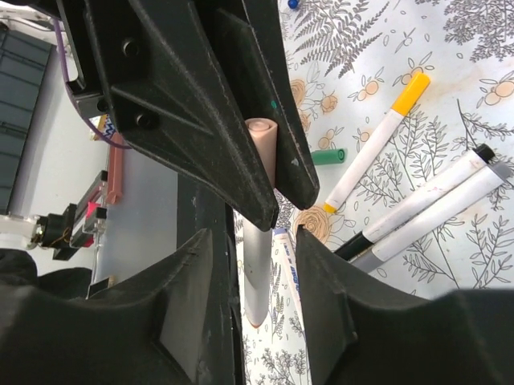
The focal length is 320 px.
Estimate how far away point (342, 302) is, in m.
0.07
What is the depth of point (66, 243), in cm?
97.4
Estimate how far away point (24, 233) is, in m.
0.97
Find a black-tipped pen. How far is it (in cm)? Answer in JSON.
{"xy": [434, 188], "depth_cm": 19.5}
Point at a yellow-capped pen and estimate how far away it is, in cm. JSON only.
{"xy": [377, 140], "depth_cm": 23.8}
